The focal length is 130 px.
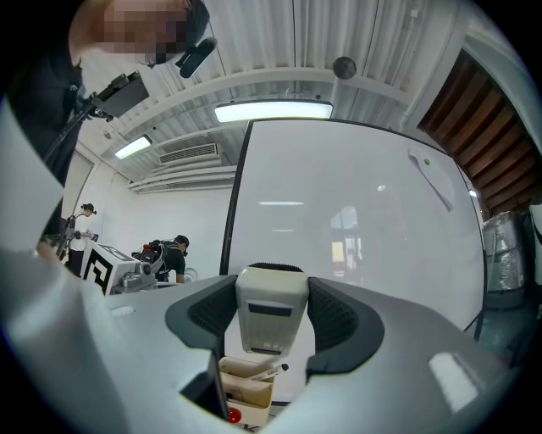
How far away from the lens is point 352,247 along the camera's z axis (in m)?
0.258

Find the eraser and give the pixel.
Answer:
(272, 315)

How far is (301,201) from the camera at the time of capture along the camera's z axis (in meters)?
0.304

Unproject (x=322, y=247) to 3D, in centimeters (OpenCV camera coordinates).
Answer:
(10.8, 7.2, 26.5)

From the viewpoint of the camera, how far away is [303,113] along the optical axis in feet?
3.424

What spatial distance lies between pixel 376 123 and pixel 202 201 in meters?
3.220

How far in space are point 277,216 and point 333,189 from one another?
6.38 inches

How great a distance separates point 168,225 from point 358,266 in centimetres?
317.3

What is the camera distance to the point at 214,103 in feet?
4.002

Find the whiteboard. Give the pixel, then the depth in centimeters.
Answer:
(356,212), 28.4 centimeters

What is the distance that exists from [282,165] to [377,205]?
0.282 meters

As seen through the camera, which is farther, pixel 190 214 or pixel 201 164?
pixel 190 214

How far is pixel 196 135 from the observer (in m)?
1.465

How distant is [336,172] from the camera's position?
12.79 inches

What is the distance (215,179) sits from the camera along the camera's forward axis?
2.408 m

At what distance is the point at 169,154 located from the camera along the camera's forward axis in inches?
71.73

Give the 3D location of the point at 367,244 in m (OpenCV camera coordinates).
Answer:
(0.224, 0.070, 0.257)

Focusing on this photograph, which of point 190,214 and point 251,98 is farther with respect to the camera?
point 190,214

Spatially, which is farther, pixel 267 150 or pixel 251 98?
pixel 251 98
